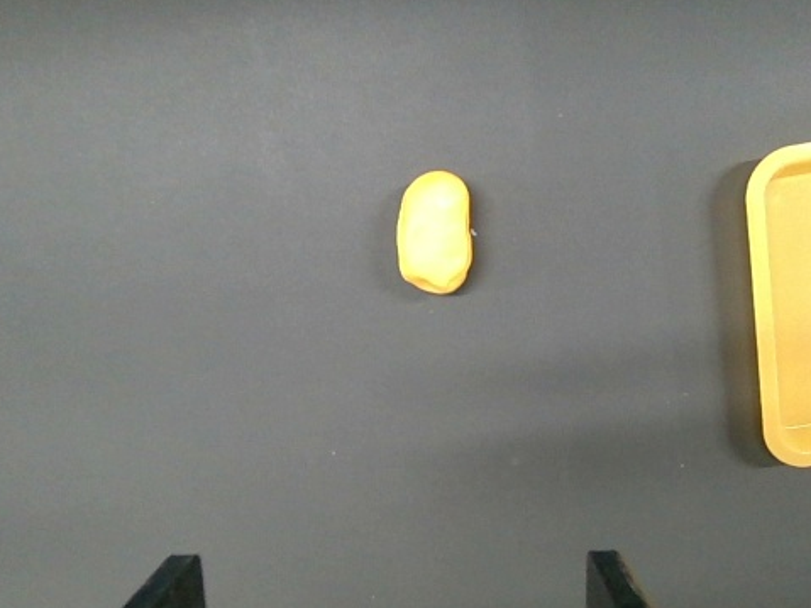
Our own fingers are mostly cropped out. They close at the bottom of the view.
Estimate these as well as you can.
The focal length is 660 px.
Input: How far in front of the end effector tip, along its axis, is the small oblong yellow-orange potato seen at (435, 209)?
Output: 346 millimeters
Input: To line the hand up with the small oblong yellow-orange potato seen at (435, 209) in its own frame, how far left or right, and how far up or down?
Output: right: 8 millimeters and up: 137 millimeters
